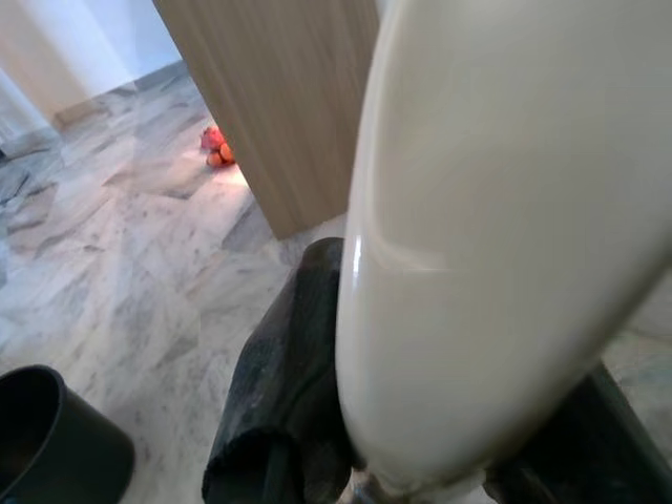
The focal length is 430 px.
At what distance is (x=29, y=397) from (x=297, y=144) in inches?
31.98

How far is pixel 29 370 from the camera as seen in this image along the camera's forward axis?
0.84 meters

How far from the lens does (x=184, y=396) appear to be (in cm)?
99.9

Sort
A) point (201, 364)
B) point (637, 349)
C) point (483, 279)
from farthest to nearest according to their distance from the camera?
point (201, 364), point (637, 349), point (483, 279)

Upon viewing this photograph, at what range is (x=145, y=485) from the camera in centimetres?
87.9

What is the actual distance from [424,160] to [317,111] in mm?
1044

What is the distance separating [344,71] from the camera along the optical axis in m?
1.01

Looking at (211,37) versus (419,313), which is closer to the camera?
(419,313)

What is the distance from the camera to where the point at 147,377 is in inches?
42.21

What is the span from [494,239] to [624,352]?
962 millimetres

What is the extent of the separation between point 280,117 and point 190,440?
0.76 meters

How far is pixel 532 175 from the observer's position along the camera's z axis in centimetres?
5.9

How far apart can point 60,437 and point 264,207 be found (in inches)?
27.22

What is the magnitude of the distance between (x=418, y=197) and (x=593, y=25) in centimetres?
3.3

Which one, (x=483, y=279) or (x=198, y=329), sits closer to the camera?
(x=483, y=279)

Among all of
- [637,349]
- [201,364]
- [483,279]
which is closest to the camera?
[483,279]

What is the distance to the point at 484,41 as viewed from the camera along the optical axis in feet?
0.21

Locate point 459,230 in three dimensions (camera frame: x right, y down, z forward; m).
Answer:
(0.018, -0.003, 0.062)

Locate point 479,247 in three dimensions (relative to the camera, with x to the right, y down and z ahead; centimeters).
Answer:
(2.0, 0.0, 6.1)

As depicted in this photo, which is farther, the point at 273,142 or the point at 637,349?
the point at 273,142

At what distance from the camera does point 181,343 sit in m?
1.12

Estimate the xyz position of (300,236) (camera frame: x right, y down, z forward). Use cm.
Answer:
(-10.8, -3.6, 128.2)

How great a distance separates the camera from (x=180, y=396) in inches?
39.49
